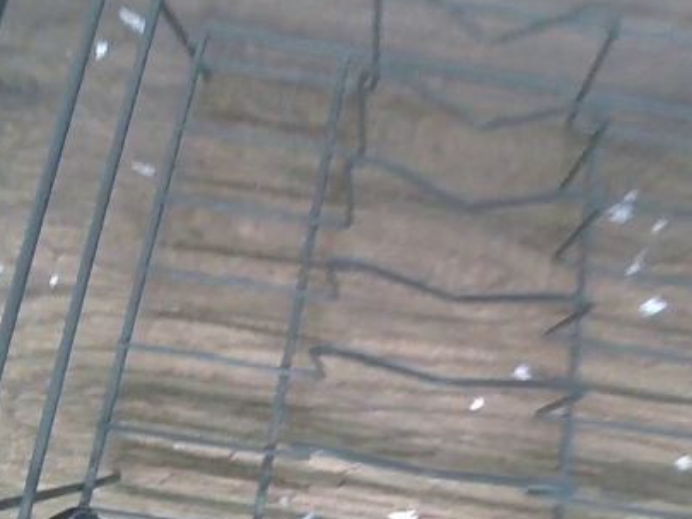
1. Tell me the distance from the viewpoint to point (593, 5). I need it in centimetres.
approximately 31.0 cm
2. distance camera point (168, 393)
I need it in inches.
approximately 10.8 in
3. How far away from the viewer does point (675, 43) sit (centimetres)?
approximately 30.3 cm
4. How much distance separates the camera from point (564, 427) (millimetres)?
approximately 261 mm
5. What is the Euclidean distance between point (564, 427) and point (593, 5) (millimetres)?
approximately 195 mm
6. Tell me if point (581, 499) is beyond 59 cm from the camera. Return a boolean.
false
